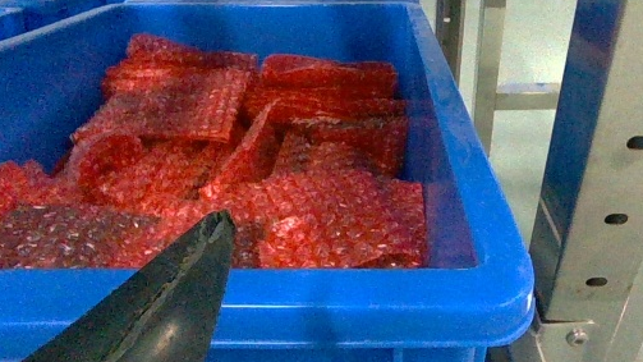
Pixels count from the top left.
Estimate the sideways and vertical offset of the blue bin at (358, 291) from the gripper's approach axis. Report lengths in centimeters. Shift 1.9 centimeters to the left and 4.8 centimeters down.
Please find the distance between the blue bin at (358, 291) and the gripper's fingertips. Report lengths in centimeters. 5.8 centimeters from the fingertips.
